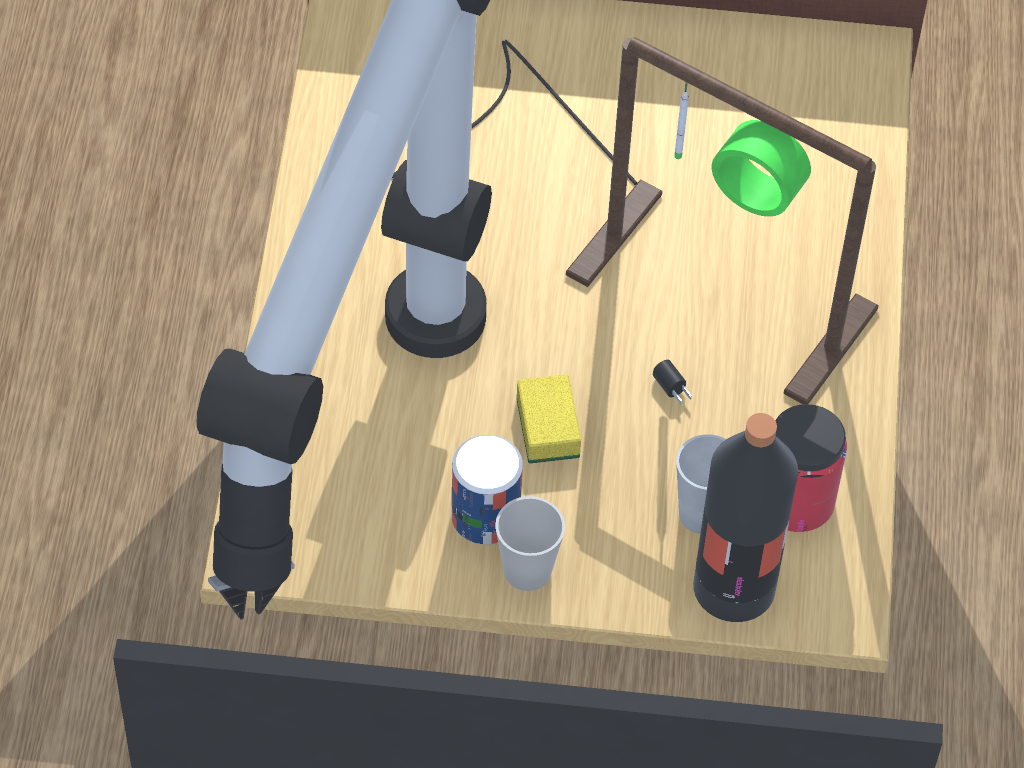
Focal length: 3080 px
Estimate the camera's range to the can at (483,485).
10.5 ft

Please tell me the depth of the sponge at (548,419) as seen from the camera.
11.0 ft

What's the spatial distance between the bottle at (745,522) and the plug at (670,379)?
1.1 ft

Compare the bottle at (745,522) with pixel (960,89): which one is closer to the camera?
the bottle at (745,522)

Along the viewing direction, how far away is pixel (279,443)?
9.5 ft

Is the camera more than 20 ft away from the plug at (670,379)? Return a boolean.
false

